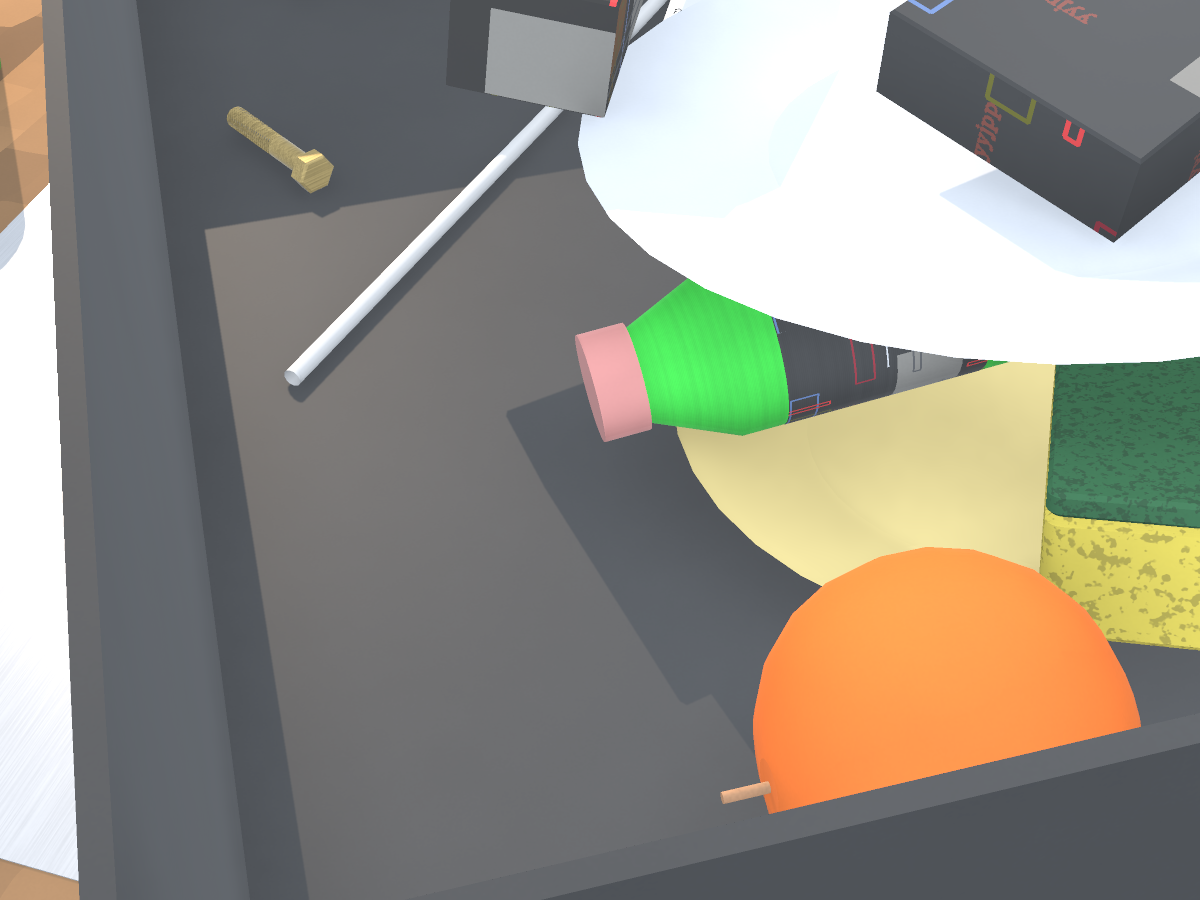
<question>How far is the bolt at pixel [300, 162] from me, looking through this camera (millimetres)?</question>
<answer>About 584 millimeters.</answer>
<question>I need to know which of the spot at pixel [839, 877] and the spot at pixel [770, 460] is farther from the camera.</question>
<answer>The spot at pixel [770, 460].</answer>
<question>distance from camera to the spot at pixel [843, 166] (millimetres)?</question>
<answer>Maybe 472 millimeters.</answer>
